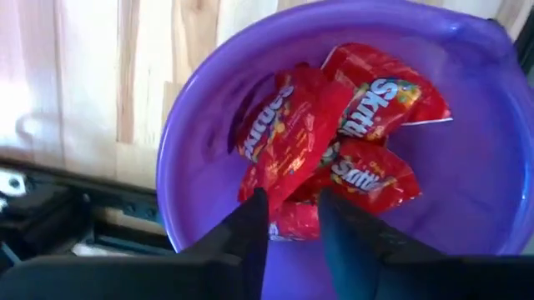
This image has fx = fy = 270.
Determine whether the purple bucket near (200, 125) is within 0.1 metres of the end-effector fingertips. yes
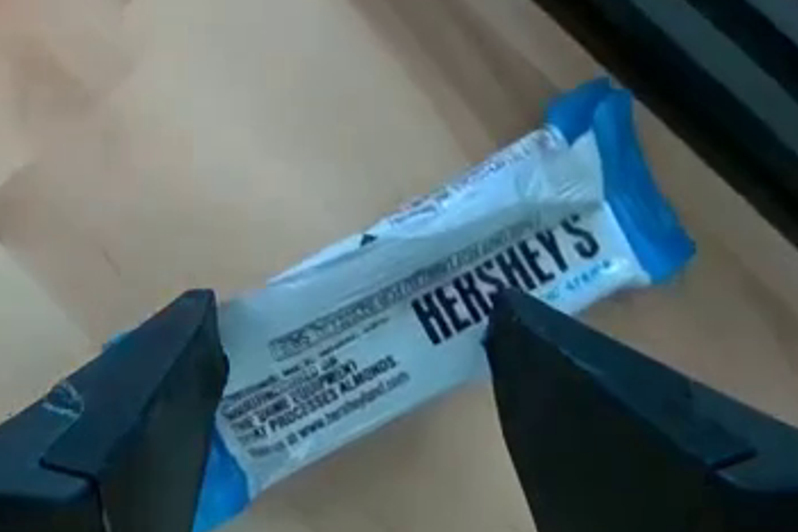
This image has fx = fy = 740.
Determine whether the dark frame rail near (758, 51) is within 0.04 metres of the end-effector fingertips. no
